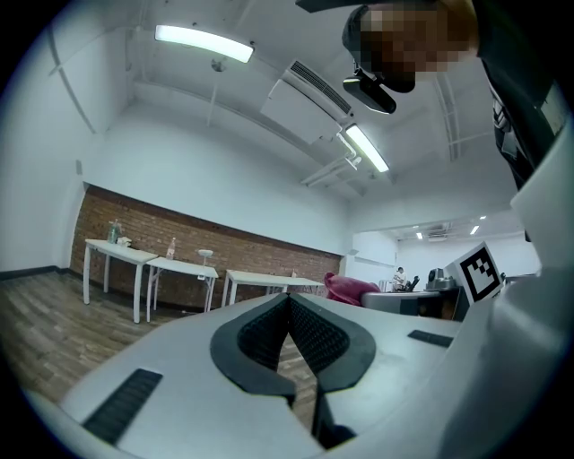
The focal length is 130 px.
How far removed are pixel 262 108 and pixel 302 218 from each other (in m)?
2.07

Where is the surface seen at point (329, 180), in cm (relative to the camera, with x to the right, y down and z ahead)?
(108.0, -123.7, 314.8)

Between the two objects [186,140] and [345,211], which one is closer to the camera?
[186,140]

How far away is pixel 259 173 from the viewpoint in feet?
7.83

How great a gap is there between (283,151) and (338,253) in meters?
2.77

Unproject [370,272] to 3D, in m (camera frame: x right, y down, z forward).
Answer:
(3.161, 1.583, 4.441)

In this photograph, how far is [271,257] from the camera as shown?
249.9 centimetres

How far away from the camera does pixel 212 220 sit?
6.183ft

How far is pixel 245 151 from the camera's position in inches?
89.04

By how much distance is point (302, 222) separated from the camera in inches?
111.10

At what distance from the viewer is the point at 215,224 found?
2.02m

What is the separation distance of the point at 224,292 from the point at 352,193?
12.518 feet

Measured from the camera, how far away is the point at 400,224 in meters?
2.49

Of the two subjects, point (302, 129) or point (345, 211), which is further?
point (345, 211)

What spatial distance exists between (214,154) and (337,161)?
2.09m

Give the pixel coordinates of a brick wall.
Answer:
(135,231)

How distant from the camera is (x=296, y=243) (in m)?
2.68

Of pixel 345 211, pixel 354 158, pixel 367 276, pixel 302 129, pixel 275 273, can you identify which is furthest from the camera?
pixel 367 276
